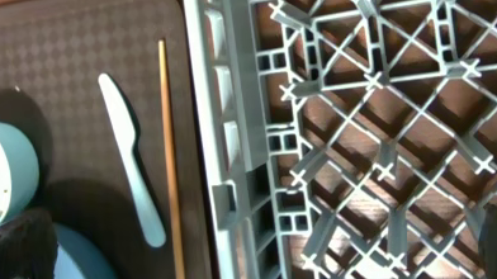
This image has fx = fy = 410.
Question: Say how far the tool tip is from the tray near (34, 48). Tell me briefly.
Answer: Looks like 42 centimetres.

Question: The knife sits on which side of the fingers, left or right? Tell me briefly.
Answer: Left, as far as I can tell.

Question: How much further along its pointing direction must the tool tip go to reach the level of the knife? Tell me briefly.
Answer: 27 centimetres ahead.

